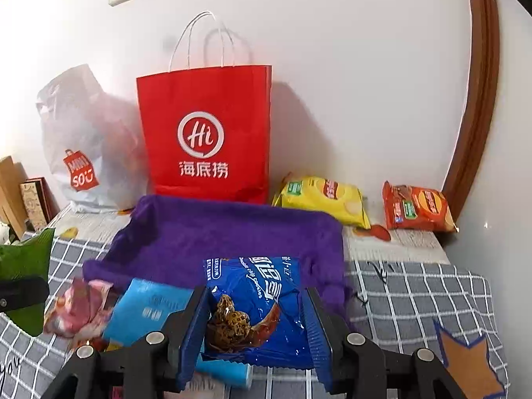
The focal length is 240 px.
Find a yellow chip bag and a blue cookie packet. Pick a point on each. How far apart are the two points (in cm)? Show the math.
Yellow chip bag: pixel (310, 193), depth: about 44.8 cm
Blue cookie packet: pixel (256, 326), depth: about 10.5 cm
Offset across the image: about 15.5 cm
Depth offset = 44.8 - 10.5 = 34.3 cm
Distance = sqrt(offset across the image^2 + depth offset^2) = sqrt(15.5^2 + 34.3^2) = 37.6 cm
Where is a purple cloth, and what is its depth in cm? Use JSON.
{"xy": [166, 241], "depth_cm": 39.2}
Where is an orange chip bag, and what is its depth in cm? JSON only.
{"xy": [409, 207], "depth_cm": 43.2}
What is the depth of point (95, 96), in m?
0.330
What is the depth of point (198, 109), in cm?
35.3
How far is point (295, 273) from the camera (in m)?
0.123
